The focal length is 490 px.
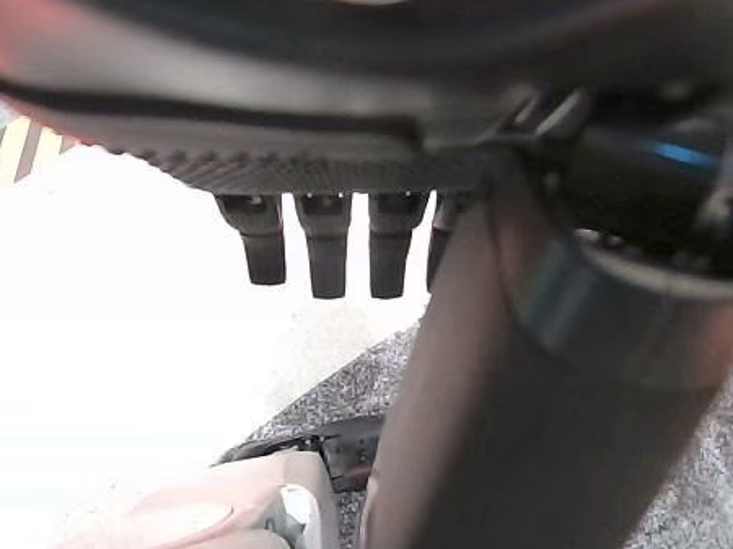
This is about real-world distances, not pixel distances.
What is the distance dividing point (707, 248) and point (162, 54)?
0.07 metres

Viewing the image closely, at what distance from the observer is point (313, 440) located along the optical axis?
46.8 cm

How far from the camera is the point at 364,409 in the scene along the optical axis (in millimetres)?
514

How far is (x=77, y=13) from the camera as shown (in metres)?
0.05

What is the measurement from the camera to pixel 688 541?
0.47 m

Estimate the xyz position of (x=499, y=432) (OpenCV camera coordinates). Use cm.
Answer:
(1.7, 2.0, 6.1)

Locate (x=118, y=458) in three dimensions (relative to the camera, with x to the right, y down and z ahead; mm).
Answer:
(-257, 192, 502)

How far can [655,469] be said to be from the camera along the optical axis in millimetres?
60

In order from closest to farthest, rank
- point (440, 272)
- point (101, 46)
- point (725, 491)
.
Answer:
point (101, 46)
point (440, 272)
point (725, 491)

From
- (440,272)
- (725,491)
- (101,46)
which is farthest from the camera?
(725,491)

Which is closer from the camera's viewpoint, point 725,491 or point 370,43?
point 370,43

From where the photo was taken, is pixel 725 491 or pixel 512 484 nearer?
pixel 512 484

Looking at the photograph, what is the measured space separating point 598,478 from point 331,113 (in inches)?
2.17

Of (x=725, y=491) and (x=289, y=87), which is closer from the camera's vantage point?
(x=289, y=87)

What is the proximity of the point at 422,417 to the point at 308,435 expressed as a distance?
437 mm

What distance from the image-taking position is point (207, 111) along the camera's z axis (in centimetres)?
6.0

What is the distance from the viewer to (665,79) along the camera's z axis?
56mm

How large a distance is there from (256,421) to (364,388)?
12.0 cm

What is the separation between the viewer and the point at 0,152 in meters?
0.76

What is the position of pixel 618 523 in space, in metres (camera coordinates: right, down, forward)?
(0.034, 0.034, 0.064)

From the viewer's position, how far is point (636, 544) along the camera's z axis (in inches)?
18.43

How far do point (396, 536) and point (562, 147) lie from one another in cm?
6.3
